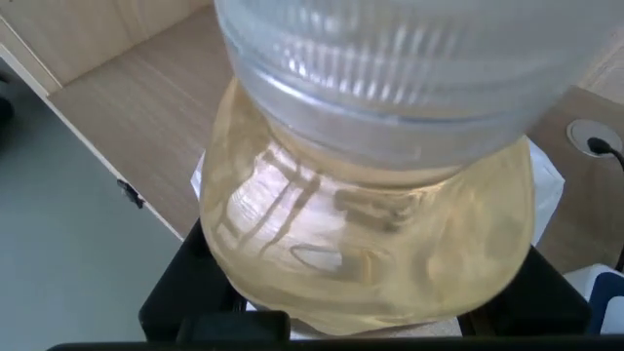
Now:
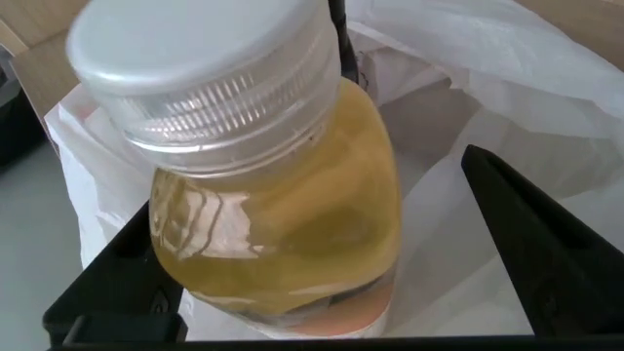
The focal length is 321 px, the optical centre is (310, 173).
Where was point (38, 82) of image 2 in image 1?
[89, 123]
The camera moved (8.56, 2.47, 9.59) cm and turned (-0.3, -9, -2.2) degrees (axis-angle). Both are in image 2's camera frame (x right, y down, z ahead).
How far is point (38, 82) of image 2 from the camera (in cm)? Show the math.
Same point in image 1: (89, 123)
Lens distortion: small
With the camera's turn undone = (89, 123) rotated by (0.3, 9, 2.2) degrees = (158, 119)
Disparity in x = 158 − 38 = 120 px
Pixels from centre = 158 − 310 = -152 px
Depth = (focal length × move right − pixels from centre × move ahead) ÷ disparity = (321 × 8.56 − (-152) × 9.59) ÷ 120 = (2747.76 − (-1457.68)) ÷ 120 = 4205.44 ÷ 120 = 35.0 cm
